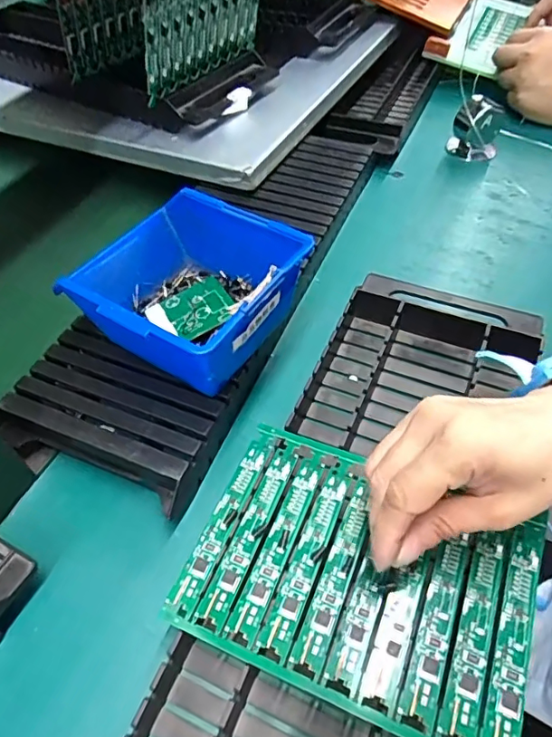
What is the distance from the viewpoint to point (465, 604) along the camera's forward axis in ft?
0.806

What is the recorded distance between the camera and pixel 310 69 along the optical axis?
2.007 feet

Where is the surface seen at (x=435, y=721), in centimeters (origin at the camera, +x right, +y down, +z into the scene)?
(6.7, 14.8, 21.8)

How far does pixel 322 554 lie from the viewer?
0.871ft

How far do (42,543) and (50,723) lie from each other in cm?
9.4

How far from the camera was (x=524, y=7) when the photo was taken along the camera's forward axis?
0.766 metres

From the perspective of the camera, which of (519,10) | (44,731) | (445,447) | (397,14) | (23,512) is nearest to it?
(445,447)

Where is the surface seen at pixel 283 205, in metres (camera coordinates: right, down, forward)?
(0.007, -0.145, 0.464)

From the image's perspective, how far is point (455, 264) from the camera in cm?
45.8

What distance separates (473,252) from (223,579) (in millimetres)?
360

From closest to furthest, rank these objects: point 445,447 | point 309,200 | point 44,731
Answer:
point 445,447 → point 44,731 → point 309,200

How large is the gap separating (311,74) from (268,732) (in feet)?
2.103

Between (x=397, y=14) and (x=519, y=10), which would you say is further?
(x=519, y=10)

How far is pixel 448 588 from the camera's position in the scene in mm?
251

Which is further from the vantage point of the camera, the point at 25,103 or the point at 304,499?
the point at 25,103

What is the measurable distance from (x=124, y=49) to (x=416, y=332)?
0.437 metres

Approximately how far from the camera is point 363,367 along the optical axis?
38.3 cm

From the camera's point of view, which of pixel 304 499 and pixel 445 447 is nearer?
pixel 445 447

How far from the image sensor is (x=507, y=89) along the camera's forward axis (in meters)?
0.618

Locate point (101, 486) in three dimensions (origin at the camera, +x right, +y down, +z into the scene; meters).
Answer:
(-0.111, 0.075, 0.329)

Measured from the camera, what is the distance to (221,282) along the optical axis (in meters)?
0.383

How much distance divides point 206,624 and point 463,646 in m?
0.119

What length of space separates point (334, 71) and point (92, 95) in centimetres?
28.6
